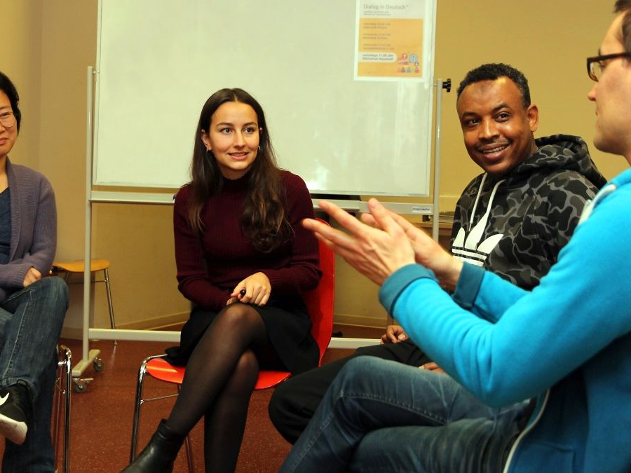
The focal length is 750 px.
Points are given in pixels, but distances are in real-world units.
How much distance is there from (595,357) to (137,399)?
136 cm

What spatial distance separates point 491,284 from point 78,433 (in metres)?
2.09

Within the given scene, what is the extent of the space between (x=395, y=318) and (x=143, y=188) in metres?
2.71

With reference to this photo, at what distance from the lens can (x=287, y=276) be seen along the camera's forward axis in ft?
7.12

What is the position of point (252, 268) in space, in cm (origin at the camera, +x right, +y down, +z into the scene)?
(-19, 10, 228)

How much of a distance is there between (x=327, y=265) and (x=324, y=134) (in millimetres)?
1281

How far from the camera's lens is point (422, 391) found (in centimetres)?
132

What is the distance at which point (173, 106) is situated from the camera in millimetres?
3450

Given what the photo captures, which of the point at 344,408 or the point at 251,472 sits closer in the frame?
the point at 344,408

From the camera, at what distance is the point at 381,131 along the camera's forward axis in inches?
135

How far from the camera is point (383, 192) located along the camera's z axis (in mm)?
3427

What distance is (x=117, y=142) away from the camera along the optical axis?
11.3 ft

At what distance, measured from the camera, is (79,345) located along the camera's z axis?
14.2 ft

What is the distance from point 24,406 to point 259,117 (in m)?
1.13

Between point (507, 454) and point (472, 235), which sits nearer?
point (507, 454)

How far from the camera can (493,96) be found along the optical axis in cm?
197

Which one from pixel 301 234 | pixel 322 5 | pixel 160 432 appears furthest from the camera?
pixel 322 5

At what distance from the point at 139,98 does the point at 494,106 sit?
197 cm

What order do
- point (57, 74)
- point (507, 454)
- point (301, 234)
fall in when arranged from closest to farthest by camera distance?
point (507, 454), point (301, 234), point (57, 74)

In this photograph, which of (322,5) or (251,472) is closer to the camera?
(251,472)

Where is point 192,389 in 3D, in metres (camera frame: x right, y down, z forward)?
(-0.31, 0.38, 1.87)

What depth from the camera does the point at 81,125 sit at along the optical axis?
4.61 meters

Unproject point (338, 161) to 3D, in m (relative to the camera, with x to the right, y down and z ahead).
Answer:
(0.11, -0.34, 3.45)
